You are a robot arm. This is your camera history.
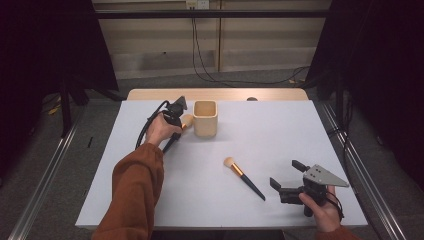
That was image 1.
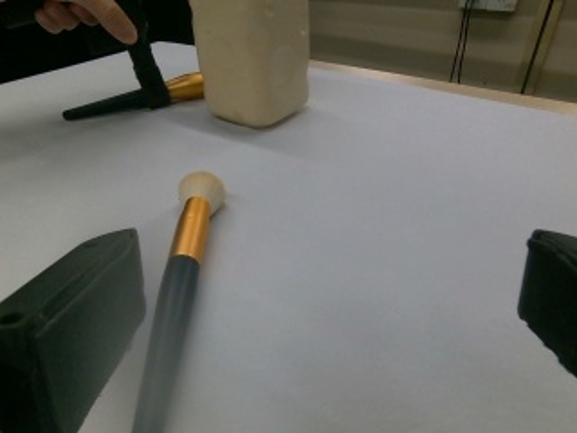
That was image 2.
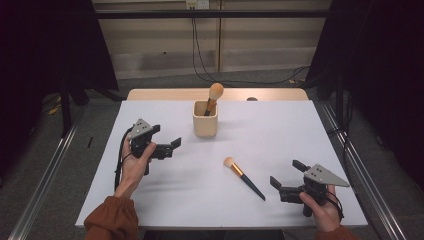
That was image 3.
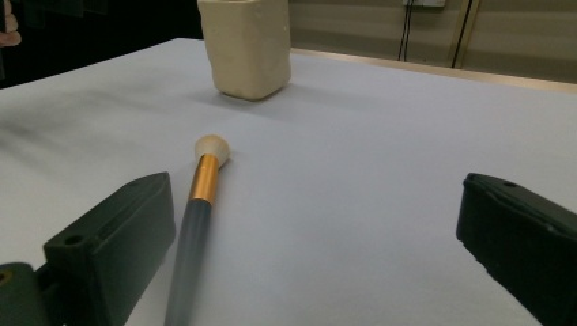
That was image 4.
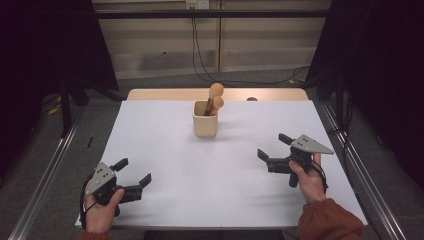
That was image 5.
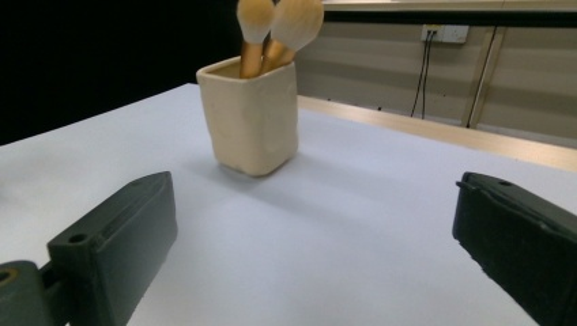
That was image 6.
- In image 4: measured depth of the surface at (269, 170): 244mm.
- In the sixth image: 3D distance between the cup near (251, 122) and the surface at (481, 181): 221mm.
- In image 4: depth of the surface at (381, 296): 152mm.
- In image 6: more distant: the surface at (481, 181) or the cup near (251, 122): The cup near (251, 122).
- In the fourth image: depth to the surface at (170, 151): 275mm.
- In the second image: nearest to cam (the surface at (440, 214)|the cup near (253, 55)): The surface at (440, 214).
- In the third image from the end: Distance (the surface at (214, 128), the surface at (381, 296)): 225mm.
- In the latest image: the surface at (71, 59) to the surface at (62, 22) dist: 108mm.
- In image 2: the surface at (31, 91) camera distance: 470mm.
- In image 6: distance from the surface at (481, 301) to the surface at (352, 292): 81mm.
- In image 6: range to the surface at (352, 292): 198mm.
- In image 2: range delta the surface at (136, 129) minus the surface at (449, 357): 204mm.
